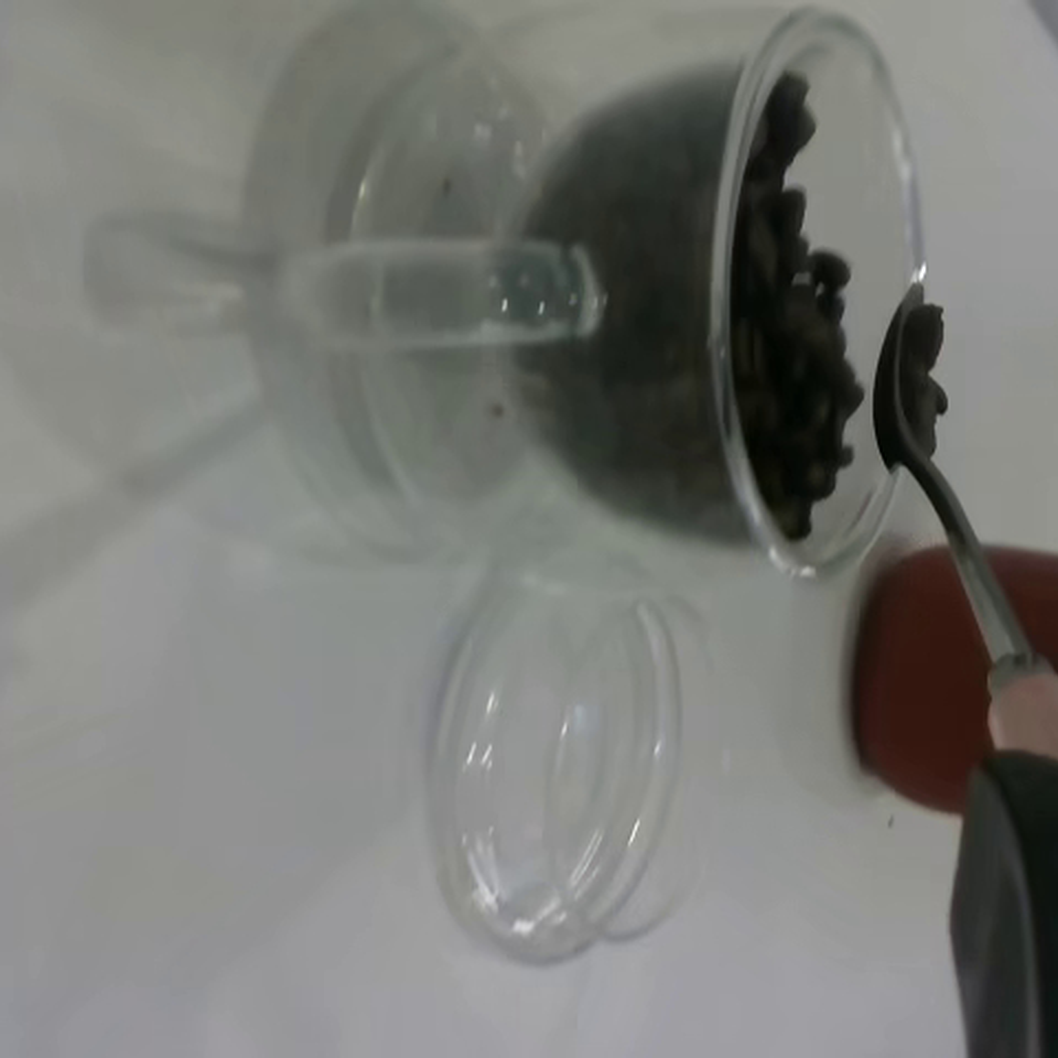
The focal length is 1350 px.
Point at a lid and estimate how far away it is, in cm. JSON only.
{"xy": [574, 770], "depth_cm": 31.2}
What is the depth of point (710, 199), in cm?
18.3
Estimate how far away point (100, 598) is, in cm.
20.0
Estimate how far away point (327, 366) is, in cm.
23.3
